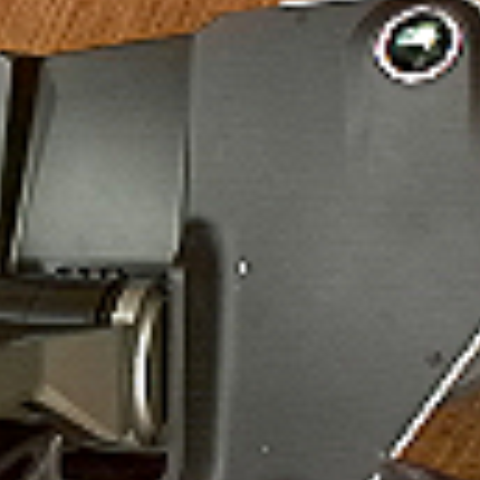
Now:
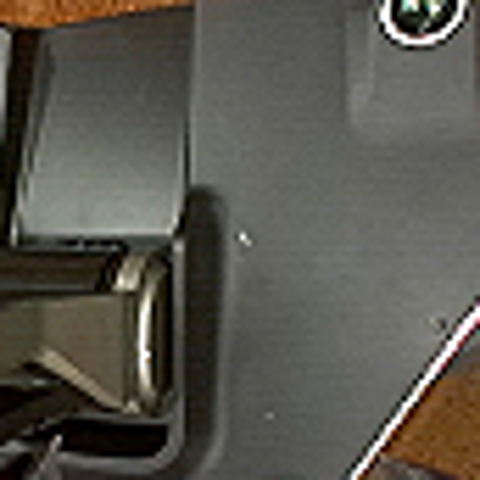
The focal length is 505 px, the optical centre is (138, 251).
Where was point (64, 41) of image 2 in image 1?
[65, 69]
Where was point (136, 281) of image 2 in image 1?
[135, 312]
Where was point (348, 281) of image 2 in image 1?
[345, 314]
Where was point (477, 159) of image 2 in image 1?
[471, 194]
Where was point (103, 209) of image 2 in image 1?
[102, 236]
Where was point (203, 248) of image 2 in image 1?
[202, 276]
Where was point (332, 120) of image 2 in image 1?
[328, 153]
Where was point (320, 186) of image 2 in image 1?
[317, 219]
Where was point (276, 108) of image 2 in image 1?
[273, 141]
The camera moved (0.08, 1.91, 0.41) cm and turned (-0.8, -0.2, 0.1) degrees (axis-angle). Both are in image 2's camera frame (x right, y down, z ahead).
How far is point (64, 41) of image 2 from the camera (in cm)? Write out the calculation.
Match in image 1: (65, 69)
Lens distortion: small
Corrected for the turn = (65, 69) rotated by (0.8, 0.2, -0.1) degrees = (66, 61)
Parallax in y = 61 − 41 = 20 px
Pixels from centre = 61 − 251 = -190 px
Depth = (focal length × move down − pixels from centre × move ahead) / parallax = (505 × 1.91 − (-190) × 0.41) / 20 = (964.55 − (-77.9)) / 20 = 1042.45 / 20 = 52.1 cm
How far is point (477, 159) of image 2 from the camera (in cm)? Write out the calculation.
Match in image 1: (471, 194)
Lens distortion: small
Corrected for the turn = (471, 194) rotated by (0.8, 0.2, -0.1) degrees = (474, 186)
Parallax in y = 186 − 159 = 27 px
Pixels from centre = 186 − 251 = -65 px
Depth = (focal length × move down − pixels from centre × move ahead) / parallax = (505 × 1.91 − (-65) × 0.41) / 27 = (964.55 − (-26.65)) / 27 = 991.2 / 27 = 36.7 cm
